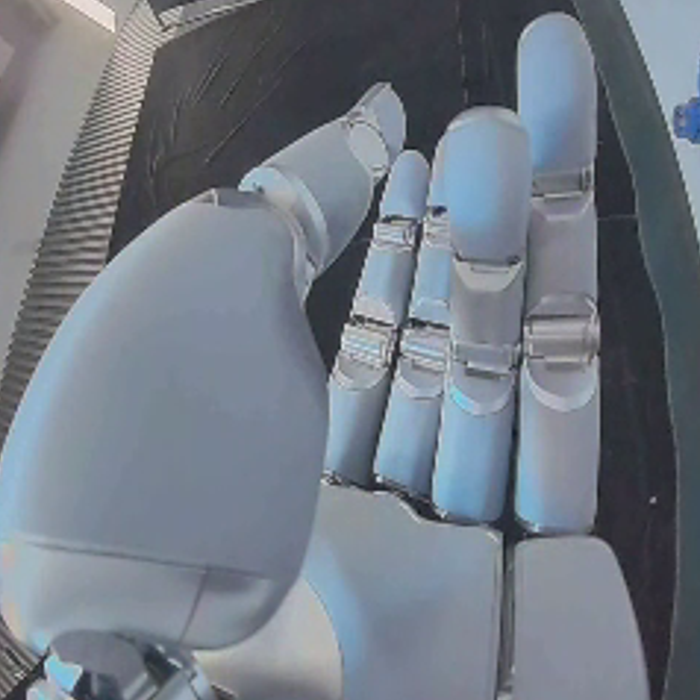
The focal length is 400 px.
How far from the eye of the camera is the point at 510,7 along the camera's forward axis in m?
0.779

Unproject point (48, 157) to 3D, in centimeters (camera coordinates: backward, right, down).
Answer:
(-127.5, -126.2, -60.6)

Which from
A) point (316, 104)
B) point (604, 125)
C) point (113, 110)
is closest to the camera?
point (604, 125)

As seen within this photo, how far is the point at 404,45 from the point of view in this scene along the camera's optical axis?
84.9 centimetres

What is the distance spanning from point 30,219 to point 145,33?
0.777 metres

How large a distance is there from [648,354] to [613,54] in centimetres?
51.6

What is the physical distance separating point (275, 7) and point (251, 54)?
17.5 cm

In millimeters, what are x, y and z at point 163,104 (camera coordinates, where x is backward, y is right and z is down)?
(-1081, -597, -623)

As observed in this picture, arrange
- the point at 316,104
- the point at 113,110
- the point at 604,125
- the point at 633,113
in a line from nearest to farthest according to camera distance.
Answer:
the point at 633,113, the point at 604,125, the point at 316,104, the point at 113,110

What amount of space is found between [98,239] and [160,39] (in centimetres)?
71.5

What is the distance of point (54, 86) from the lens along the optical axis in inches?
54.92

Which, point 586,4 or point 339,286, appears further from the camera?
point 339,286

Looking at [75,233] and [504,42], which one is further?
[75,233]

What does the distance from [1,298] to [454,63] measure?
5.349ft

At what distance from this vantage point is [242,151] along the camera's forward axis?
0.921 metres

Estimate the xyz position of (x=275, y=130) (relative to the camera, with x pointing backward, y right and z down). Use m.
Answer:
(-0.904, -0.180, -0.430)

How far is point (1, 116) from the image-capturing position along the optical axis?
4.237 ft

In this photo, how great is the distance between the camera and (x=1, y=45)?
1.189 metres

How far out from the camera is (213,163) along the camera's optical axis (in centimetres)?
94.2

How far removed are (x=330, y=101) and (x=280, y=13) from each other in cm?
40.5

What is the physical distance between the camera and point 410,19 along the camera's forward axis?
86.1cm

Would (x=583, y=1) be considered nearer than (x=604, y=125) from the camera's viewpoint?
Yes

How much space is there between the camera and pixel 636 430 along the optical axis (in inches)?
23.74
